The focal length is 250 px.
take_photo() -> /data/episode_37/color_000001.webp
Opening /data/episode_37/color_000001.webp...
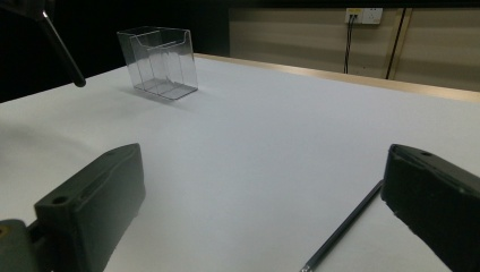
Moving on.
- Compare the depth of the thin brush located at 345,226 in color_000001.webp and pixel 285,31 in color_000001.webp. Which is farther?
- Pixel 285,31 in color_000001.webp
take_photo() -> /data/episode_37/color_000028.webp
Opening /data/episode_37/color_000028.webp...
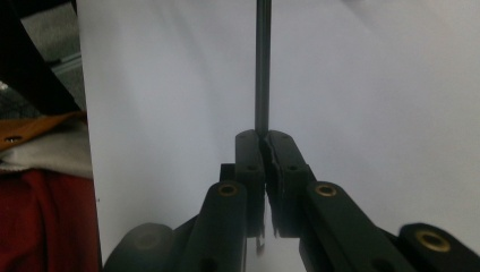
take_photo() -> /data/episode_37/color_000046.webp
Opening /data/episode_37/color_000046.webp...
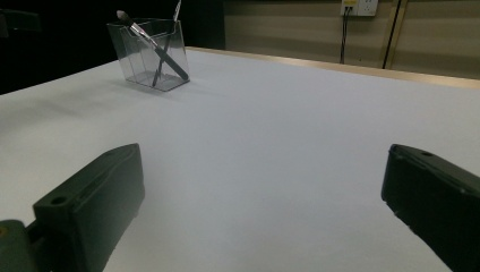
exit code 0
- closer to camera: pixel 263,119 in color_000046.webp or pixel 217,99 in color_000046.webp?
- Pixel 263,119 in color_000046.webp
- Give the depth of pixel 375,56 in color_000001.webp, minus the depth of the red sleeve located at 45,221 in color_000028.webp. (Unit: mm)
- 1095 millimeters
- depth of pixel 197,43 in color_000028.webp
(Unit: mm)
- 251 millimeters
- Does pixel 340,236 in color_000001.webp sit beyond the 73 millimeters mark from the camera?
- Yes
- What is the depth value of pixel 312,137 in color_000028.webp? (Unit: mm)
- 194 millimeters
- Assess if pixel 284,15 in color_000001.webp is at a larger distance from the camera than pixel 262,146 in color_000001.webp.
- Yes
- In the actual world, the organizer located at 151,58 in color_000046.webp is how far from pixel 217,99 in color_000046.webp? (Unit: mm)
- 125 millimeters
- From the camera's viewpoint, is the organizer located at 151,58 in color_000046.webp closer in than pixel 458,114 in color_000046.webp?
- No
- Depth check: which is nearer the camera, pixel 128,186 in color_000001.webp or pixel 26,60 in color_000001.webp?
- Pixel 128,186 in color_000001.webp
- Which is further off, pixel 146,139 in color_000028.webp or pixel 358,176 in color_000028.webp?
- Pixel 146,139 in color_000028.webp
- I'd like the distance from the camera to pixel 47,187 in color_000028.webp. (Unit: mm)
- 251 millimeters
